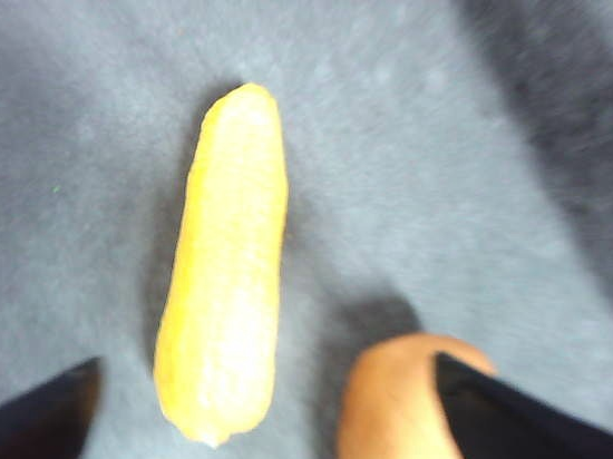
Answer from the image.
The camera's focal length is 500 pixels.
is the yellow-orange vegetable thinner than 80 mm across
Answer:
yes
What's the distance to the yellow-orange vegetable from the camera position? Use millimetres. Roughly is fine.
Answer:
177
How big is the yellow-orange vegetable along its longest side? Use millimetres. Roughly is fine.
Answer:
134
